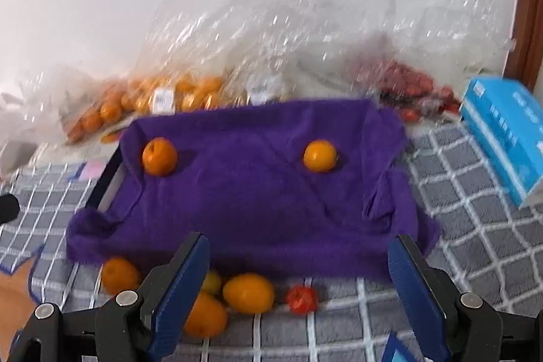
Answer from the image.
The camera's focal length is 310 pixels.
(1) After mirroring the image top-to-bottom, which would appear higher, the blue tissue pack or the orange at (247, 292)?
Solution: The orange.
(2) Suppose a depth-based mist overlay is applied to the picture. Which of the orange at (247, 292) or the glossy yellow-orange fruit at (319, 158) would be hidden more by the mist?
Solution: The glossy yellow-orange fruit.
(3) Suppose the blue tissue pack moved straight down the image without any sideways drift. Would it end up in the left half of the frame?
Solution: No.
(4) Would a robot that believes the orange at (247, 292) is further right than the blue tissue pack in this view be mistaken?
Solution: Yes.
(5) Does the glossy yellow-orange fruit at (319, 158) fail to be nearer the camera than the orange at (247, 292)?
Solution: Yes.
